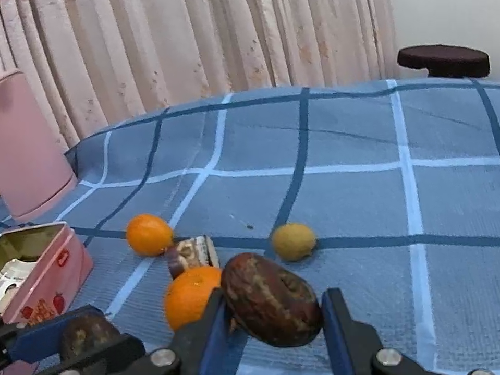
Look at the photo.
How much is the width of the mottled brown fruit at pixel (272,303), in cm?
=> 2.6 cm wide.
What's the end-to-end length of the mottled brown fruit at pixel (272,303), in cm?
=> That's around 3.9 cm.
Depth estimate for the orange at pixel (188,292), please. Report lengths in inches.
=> Maybe 6.6 in.
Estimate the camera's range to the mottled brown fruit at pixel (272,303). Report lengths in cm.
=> 10.1 cm, roughly.
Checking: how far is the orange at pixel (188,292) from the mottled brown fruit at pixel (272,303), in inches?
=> They're about 3.3 in apart.
